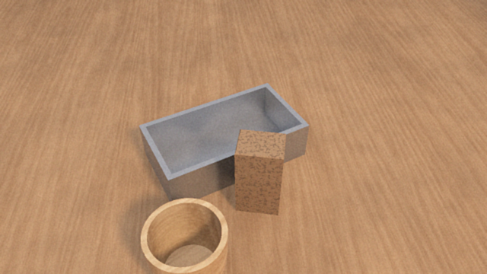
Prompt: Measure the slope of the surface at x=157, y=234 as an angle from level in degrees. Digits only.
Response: 87

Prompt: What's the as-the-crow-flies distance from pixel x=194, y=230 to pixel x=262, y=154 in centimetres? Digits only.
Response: 7.1

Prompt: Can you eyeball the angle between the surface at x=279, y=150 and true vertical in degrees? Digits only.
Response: 88

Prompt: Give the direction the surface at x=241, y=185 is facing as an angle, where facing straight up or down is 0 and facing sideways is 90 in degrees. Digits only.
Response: 90

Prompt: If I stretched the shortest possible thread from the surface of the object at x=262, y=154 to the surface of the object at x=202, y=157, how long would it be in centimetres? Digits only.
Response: 0.4

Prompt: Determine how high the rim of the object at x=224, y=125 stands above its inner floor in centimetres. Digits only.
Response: 3.1

